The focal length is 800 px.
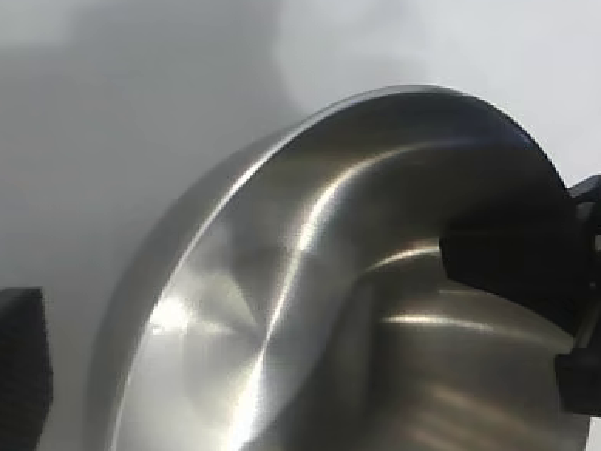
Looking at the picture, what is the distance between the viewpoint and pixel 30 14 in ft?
1.039

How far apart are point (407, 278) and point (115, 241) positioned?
125mm

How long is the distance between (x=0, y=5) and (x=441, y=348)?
226 mm

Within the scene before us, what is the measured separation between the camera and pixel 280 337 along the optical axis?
343 millimetres

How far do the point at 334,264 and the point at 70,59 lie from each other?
0.139m

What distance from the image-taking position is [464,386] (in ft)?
1.109

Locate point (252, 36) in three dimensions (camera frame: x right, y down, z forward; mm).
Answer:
(-23, -91, 377)

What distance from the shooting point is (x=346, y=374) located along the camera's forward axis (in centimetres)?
35.2

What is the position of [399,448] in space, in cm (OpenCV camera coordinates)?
(4.2, 9.3, 34.2)

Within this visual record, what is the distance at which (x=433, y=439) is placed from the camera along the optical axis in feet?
1.111

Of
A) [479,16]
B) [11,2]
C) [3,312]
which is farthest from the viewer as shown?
[479,16]

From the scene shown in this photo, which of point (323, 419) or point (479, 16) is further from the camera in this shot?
point (479, 16)

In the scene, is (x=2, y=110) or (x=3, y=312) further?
(x=2, y=110)

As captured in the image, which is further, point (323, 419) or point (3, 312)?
point (323, 419)

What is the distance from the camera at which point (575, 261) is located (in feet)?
0.919

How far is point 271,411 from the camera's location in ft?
1.124

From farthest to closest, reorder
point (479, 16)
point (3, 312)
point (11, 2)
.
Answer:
1. point (479, 16)
2. point (11, 2)
3. point (3, 312)

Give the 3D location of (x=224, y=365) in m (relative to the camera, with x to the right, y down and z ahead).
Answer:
(-0.030, 0.056, 0.332)

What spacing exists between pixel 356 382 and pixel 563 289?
0.106 m

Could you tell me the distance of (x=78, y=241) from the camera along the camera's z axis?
13.12 inches

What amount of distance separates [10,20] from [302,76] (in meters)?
0.140

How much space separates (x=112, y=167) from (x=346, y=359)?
0.426 feet

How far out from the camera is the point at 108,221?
1.117ft
